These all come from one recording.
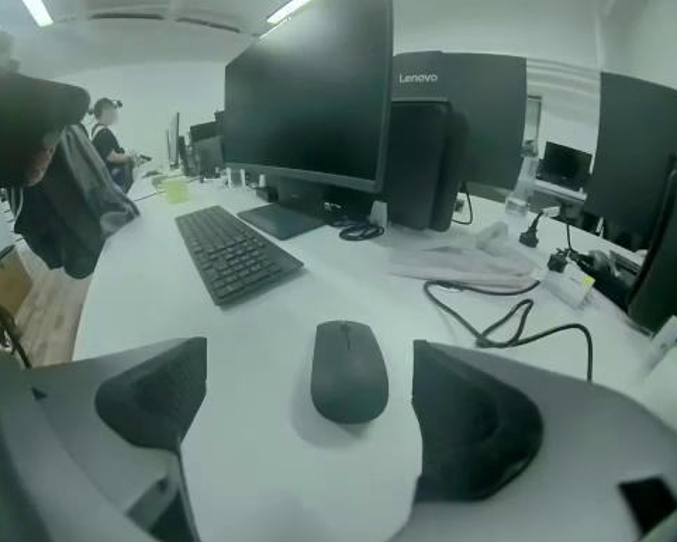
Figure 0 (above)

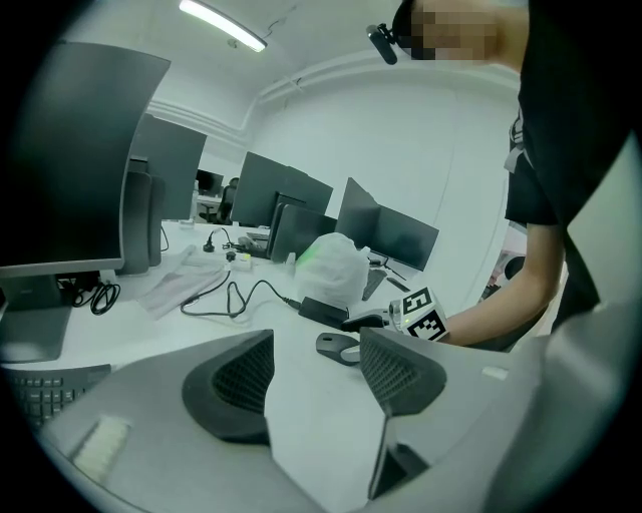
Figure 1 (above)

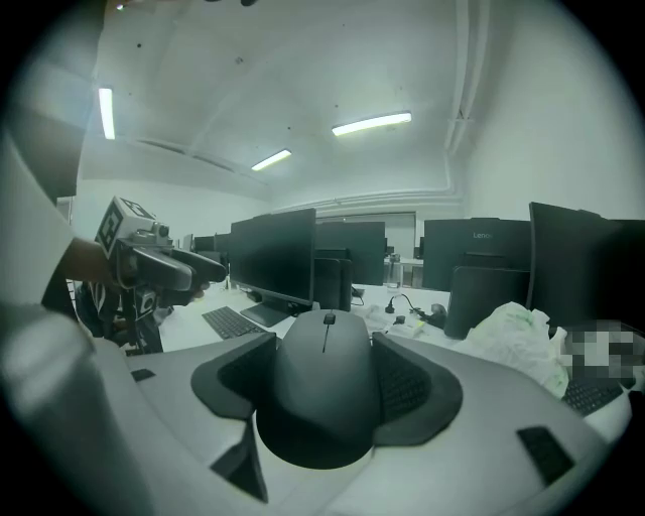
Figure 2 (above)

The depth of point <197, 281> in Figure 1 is 33 cm.
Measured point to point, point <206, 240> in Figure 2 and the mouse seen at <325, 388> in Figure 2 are 264 cm apart.
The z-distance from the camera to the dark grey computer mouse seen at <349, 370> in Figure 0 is 17 cm.
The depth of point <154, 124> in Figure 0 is 200 cm.
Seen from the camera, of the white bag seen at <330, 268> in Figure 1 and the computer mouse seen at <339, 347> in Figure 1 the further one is the white bag.
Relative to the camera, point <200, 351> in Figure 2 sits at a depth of 5 cm.
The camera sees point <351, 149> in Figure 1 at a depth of 146 cm.
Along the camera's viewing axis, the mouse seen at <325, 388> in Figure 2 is 6 cm out.
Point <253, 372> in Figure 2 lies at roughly 6 cm from the camera.
